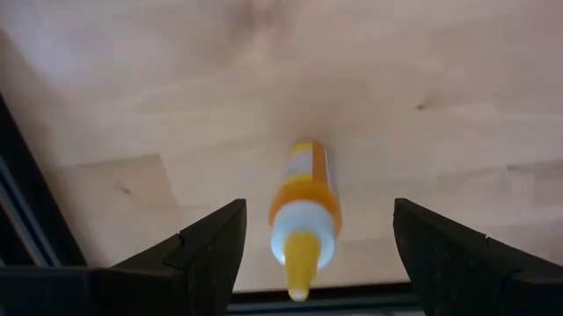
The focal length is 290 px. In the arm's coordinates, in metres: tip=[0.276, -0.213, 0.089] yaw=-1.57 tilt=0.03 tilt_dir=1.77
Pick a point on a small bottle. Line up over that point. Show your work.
Small bottle: pixel (305, 218)
Going straight down, the gripper lands at: (307, 178)
Gap right in the image ≈ -0.002 m
Gap up in the image ≈ -0.009 m
Image right, in the arm's axes = (cos(yaw), sin(yaw)) = (cos(-1.57), sin(-1.57)) = (0.001, -1.000)
Image up, in the arm's axes = (-sin(yaw), cos(yaw)) = (1.000, 0.001)
Move = gap right × image right + gap up × image up = -0.002 × (0.001, -1.000) + (-0.009) × (1.000, 0.001) = (-0.009, 0.002) m
Goal = tip + move = (0.276, -0.213) + (-0.009, 0.002) = (0.267, -0.211) m
Distance to move = √((-0.009)² + 0.002²) = 0.009 m
Lined up before moving (within 0.02 m)? 0.009 < 0.02, so yes
